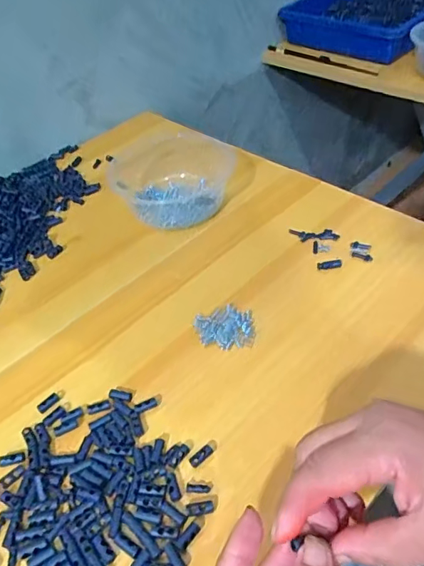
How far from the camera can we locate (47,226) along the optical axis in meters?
0.551

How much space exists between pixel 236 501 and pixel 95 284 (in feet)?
0.837

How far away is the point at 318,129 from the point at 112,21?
59.4 cm

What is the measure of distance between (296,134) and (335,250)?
0.707 metres

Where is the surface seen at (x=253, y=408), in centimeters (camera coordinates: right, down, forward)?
(3.2, 9.8, 37.2)

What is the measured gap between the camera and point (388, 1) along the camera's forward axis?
2.887 feet

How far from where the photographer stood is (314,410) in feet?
1.214

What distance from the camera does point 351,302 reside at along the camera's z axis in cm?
43.9

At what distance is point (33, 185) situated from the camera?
60.5 centimetres

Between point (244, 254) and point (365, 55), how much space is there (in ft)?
1.554

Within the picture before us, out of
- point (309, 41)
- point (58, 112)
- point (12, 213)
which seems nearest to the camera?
point (12, 213)

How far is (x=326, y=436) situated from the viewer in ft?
0.824

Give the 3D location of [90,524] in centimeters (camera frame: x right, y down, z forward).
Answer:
(-8.1, 16.0, 31.5)

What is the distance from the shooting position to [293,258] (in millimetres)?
484

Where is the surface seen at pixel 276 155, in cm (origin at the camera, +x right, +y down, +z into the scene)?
(16.1, -31.7, 118.6)

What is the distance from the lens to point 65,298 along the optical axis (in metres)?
0.469

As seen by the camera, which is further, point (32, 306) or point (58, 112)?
point (58, 112)

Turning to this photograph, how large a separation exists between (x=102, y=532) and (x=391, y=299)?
30.8cm

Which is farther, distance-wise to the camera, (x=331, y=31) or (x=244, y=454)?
(x=331, y=31)

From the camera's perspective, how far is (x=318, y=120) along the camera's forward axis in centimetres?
107.3

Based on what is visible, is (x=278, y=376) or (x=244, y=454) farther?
(x=278, y=376)

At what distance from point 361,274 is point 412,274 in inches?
1.87

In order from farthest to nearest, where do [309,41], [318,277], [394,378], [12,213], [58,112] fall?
[309,41] > [58,112] > [12,213] > [318,277] > [394,378]
